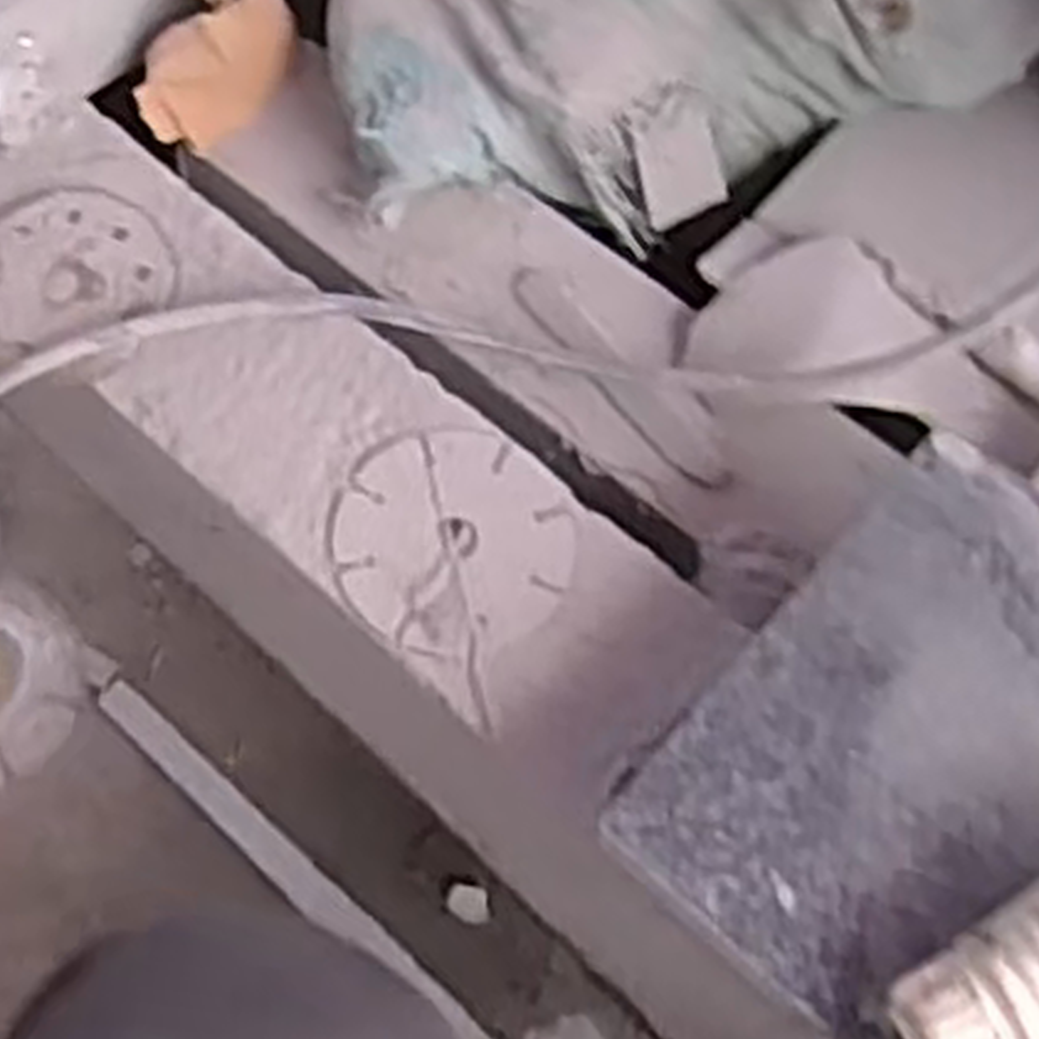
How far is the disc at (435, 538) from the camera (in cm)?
67.3
